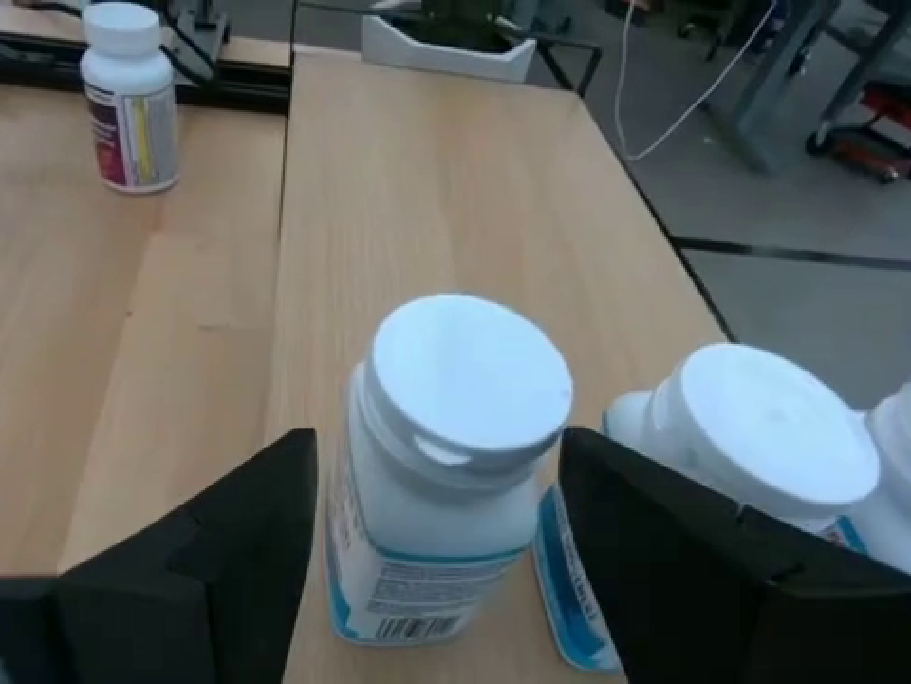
Prompt: Is the white-capped bottle seen at (454, 474) small enough across to fit a 0.82 inches opening?
Response: No

